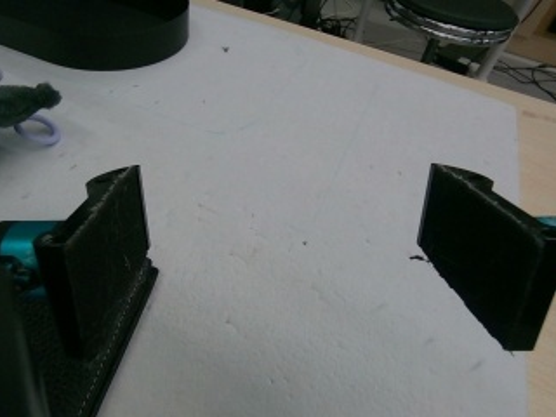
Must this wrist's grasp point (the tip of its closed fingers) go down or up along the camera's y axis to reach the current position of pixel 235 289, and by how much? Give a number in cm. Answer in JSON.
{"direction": "down", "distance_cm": 3.3}

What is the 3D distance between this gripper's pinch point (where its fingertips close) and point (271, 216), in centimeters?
10.9

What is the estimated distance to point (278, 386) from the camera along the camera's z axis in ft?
0.520

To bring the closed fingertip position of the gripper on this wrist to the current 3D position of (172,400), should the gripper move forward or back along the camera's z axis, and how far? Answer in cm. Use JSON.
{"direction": "forward", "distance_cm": 3.5}

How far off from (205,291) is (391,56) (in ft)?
1.094

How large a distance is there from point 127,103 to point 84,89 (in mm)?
39

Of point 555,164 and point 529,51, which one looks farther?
point 529,51

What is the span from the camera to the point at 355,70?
1.194ft

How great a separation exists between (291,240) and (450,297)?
0.088 metres

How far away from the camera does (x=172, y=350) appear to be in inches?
6.34

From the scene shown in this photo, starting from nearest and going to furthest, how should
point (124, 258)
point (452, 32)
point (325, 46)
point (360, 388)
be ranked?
point (124, 258)
point (360, 388)
point (325, 46)
point (452, 32)

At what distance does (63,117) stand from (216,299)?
7.05 inches

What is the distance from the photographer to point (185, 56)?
33.8 cm

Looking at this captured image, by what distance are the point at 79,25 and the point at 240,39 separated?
0.155 metres

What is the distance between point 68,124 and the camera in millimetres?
251

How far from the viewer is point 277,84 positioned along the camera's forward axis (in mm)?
325

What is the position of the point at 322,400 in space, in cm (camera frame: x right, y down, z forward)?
(1.8, 8.0, 15.8)

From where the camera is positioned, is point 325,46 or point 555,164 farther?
point 325,46

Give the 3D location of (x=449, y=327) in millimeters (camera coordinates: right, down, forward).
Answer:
(84, 59, 191)

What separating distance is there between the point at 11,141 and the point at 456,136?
1.059 ft

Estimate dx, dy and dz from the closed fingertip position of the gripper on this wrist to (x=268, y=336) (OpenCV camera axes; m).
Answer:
(-0.006, 0.052, 0.060)

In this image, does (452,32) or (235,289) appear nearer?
(235,289)

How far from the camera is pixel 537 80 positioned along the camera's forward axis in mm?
1958

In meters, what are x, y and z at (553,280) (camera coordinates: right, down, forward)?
(0.052, 0.014, 0.074)

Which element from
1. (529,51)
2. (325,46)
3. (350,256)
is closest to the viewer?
(350,256)

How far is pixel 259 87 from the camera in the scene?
31.9 centimetres

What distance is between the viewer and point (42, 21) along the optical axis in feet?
1.123
